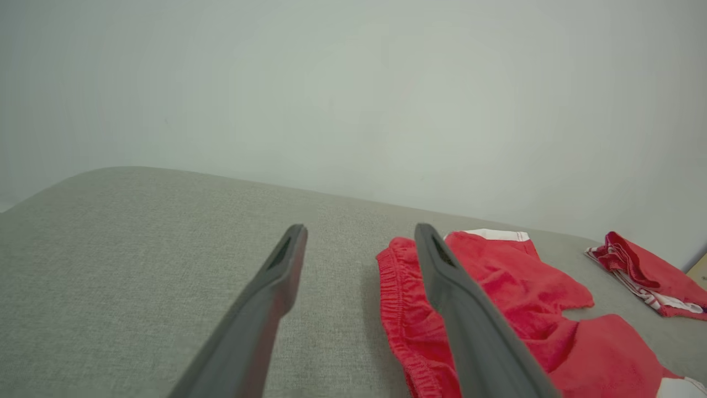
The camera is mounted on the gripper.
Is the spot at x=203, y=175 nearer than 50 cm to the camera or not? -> Yes
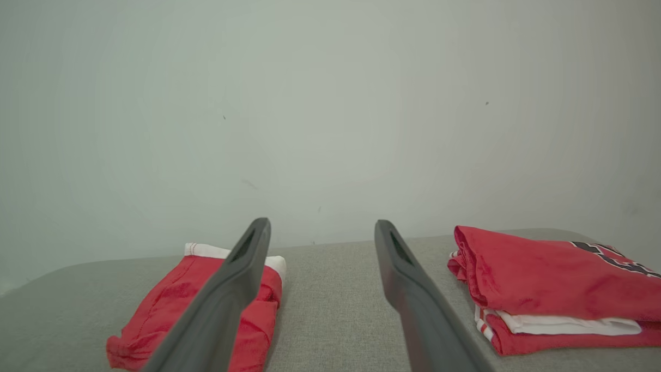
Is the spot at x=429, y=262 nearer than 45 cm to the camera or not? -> Yes
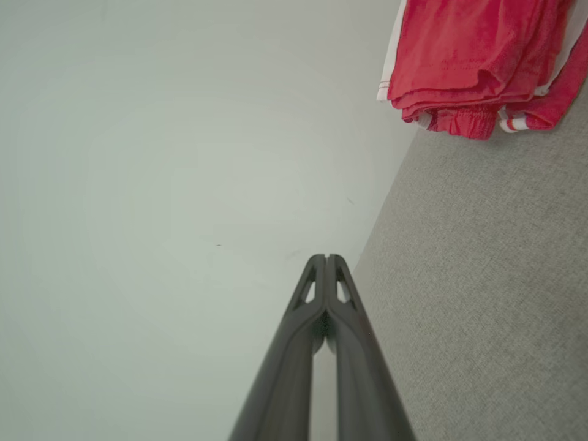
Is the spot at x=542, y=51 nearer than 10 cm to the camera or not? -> No
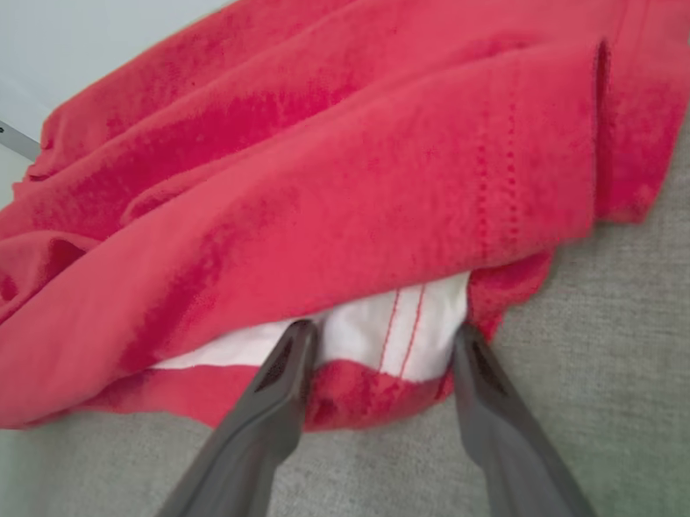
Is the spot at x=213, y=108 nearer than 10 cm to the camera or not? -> No
